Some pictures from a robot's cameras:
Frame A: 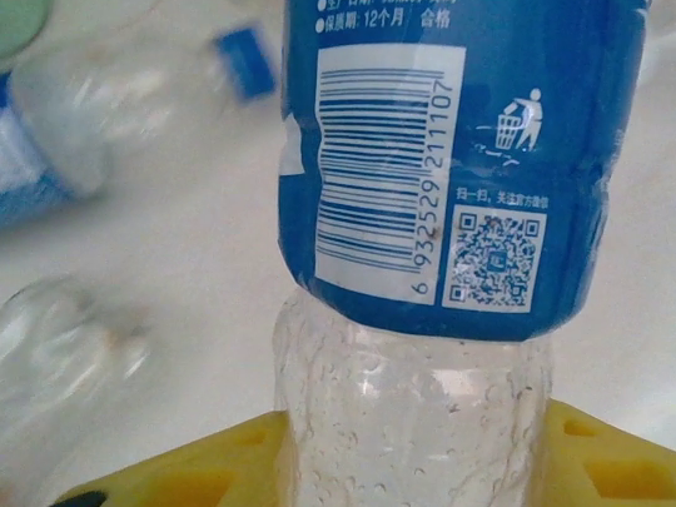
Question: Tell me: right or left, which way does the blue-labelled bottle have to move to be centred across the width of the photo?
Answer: Left.

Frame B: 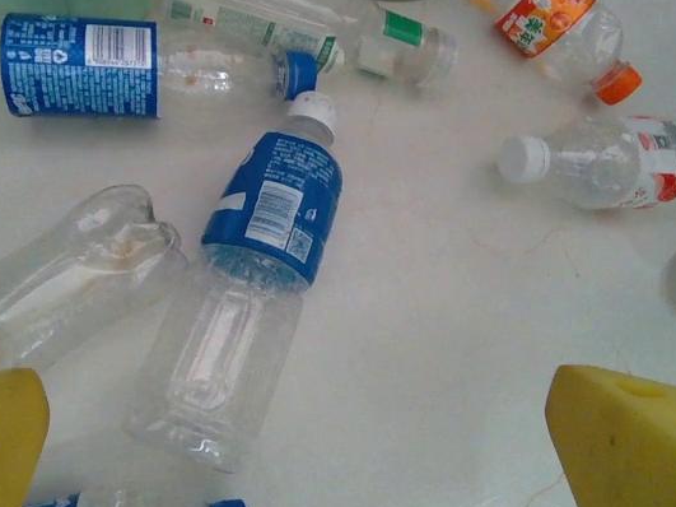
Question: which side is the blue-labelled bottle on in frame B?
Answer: Left.

